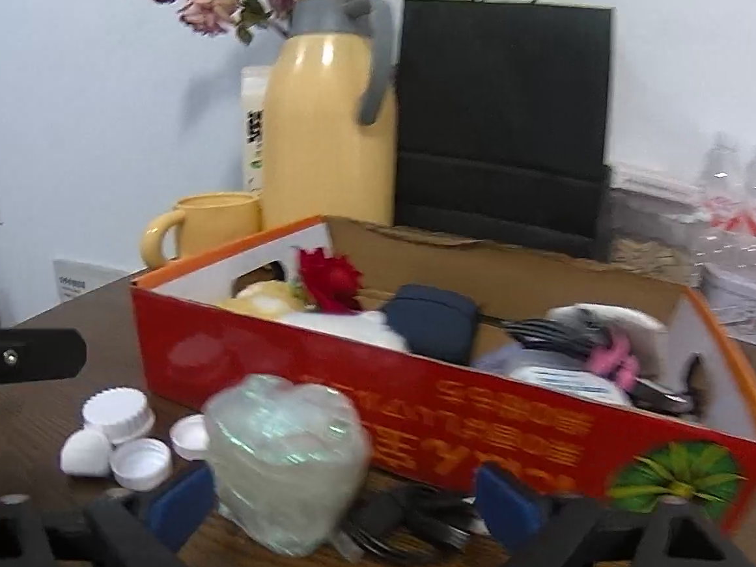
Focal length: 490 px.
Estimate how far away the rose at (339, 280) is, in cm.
29.1
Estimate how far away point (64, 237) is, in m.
1.073
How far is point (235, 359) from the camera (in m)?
0.231
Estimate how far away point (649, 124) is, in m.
0.474
